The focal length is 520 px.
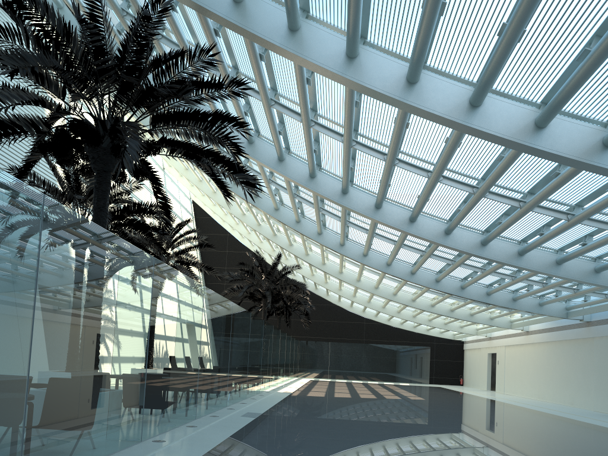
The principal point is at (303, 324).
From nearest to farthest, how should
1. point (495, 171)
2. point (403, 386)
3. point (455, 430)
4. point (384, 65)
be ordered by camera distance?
point (384, 65)
point (495, 171)
point (455, 430)
point (403, 386)

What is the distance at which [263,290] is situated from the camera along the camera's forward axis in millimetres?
26801

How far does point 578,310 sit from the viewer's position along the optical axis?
18072 mm

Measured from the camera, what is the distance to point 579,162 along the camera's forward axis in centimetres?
725

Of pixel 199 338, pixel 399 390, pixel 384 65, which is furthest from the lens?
pixel 399 390

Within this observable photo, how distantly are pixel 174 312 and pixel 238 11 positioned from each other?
15.3 feet

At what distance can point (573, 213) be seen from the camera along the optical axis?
33.4 feet

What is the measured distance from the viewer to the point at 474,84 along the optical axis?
24.5 ft

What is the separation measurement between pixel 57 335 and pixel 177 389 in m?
4.00

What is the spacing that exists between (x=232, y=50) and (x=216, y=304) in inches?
202

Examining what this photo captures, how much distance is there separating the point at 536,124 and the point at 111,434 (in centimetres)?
703

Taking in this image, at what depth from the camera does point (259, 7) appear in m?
7.65

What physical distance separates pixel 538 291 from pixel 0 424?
16.1 m

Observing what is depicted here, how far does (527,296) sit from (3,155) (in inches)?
682

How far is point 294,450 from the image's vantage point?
750cm

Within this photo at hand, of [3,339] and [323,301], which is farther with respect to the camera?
[323,301]

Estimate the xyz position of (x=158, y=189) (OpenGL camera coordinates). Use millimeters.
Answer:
(-2820, 2605, -10016)

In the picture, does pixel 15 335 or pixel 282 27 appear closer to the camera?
pixel 15 335

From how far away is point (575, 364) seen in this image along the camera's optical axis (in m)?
20.0

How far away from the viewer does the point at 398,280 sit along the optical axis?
887 inches

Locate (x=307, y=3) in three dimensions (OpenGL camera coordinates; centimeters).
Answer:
(6, 463, -749)

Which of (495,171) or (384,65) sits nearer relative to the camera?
(384,65)

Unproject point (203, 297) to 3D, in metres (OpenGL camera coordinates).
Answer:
(-2.00, 0.53, -10.28)
